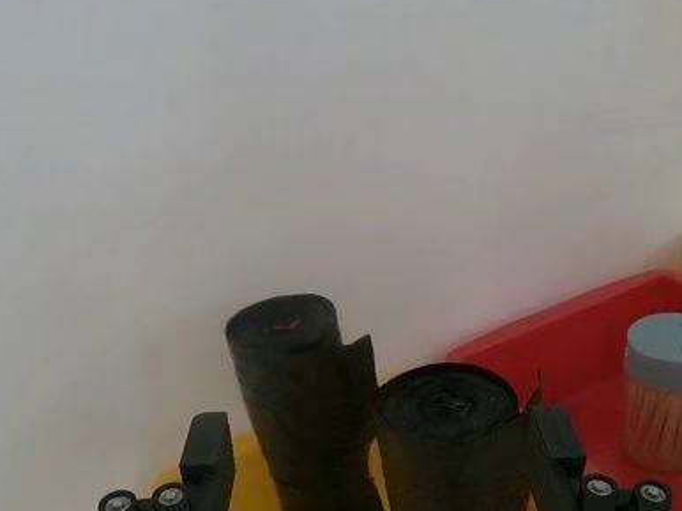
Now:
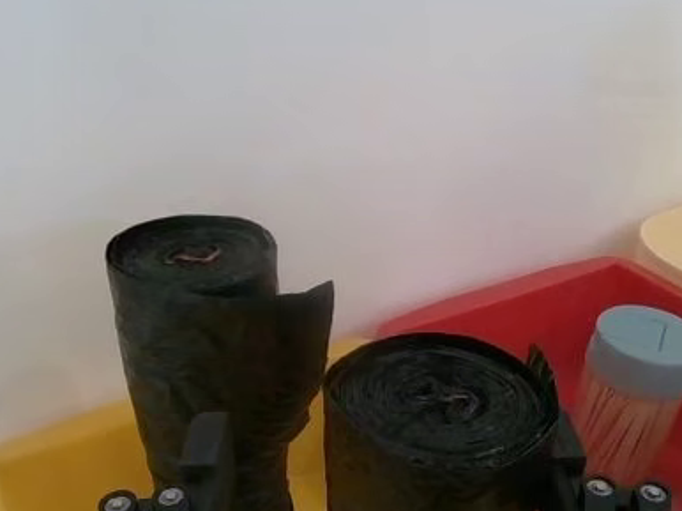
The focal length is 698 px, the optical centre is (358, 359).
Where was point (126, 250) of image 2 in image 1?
[238, 326]
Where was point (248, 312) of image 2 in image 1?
[317, 361]
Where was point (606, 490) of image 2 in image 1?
on the gripper
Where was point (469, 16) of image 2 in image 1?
[484, 103]
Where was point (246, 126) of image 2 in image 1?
[317, 220]
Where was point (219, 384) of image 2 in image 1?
[306, 411]
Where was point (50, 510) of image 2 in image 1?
out of view
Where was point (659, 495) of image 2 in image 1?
on the gripper
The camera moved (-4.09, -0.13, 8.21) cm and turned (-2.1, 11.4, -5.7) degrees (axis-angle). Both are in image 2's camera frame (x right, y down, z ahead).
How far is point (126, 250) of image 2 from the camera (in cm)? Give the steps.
Same point in image 1: (238, 326)
Lens distortion: small
With the camera's turn undone = (238, 326) rotated by (2.1, -11.4, 5.7) degrees = (93, 278)
Shift in x = 93 - 126 = -33 px
Pixels from centre = 93 - 358 = -265 px
Depth = (focal length * move right - pixels from centre * move ahead) / shift = (698 * (-4.09) - (-265) * 8.21) / (-33) = (-2854.82 - (-2175.65)) / (-33) = -679.17 / (-33) = 20.6 cm
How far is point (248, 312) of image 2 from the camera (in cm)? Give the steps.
Same point in image 1: (317, 361)
Lens distortion: small
With the camera's turn undone = (317, 361) rotated by (2.1, -11.4, 5.7) degrees = (176, 324)
Shift in x = 176 - 248 = -72 px
Pixels from centre = 176 - 358 = -182 px
Depth = (focal length * move right - pixels from centre * move ahead) / shift = (698 * (-4.09) - (-182) * 8.21) / (-72) = (-2854.82 - (-1494.22)) / (-72) = -1360.6 / (-72) = 18.9 cm
